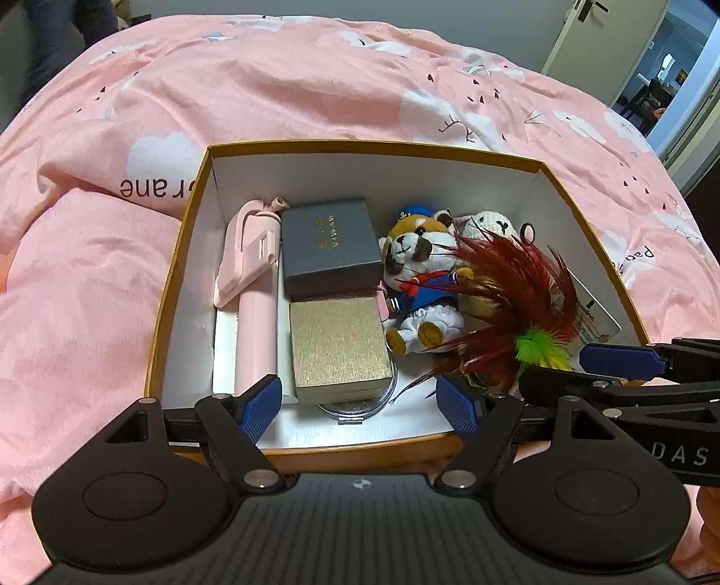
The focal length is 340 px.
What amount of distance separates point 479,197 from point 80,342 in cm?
34.2

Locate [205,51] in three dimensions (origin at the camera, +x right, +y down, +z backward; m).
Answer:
(-0.190, -0.303, -0.293)

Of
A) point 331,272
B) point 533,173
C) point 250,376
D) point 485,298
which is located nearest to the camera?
point 250,376

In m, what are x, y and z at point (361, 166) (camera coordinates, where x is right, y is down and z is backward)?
(0.000, -0.107, -0.256)

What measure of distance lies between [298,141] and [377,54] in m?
0.268

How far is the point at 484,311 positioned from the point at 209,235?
20.2 centimetres

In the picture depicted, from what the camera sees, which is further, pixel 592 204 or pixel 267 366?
pixel 592 204

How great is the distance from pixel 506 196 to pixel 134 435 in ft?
1.095

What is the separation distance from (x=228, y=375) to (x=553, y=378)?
18.9cm

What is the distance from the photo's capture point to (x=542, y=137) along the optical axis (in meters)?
0.491

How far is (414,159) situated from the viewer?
0.255 metres

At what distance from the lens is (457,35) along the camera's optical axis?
4.372 ft

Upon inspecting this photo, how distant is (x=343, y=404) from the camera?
0.218 meters

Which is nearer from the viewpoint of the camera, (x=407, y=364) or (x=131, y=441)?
(x=131, y=441)

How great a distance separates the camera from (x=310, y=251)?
24.8 cm

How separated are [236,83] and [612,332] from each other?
0.410 m

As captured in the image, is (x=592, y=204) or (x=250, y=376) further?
(x=592, y=204)

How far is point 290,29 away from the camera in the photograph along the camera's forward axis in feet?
1.656

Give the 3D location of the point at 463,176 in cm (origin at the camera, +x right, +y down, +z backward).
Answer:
(9.0, -10.9, -27.2)

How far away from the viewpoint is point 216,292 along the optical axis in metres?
0.232

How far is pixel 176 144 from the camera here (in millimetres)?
242

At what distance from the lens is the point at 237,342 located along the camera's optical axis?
0.204 metres

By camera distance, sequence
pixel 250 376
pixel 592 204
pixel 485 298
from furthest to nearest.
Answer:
pixel 592 204 > pixel 485 298 > pixel 250 376
